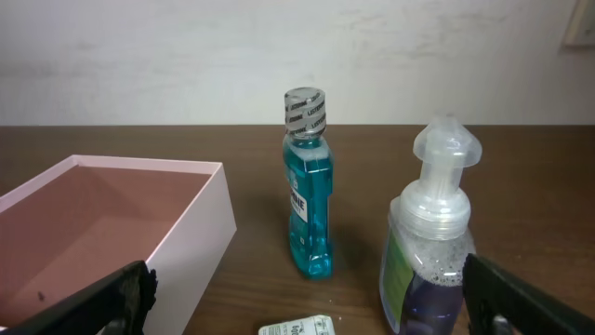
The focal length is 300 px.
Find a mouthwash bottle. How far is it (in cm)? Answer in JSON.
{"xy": [307, 152], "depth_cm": 23.1}
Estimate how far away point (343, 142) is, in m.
0.55
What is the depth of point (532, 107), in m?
0.55
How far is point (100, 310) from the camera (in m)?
0.07
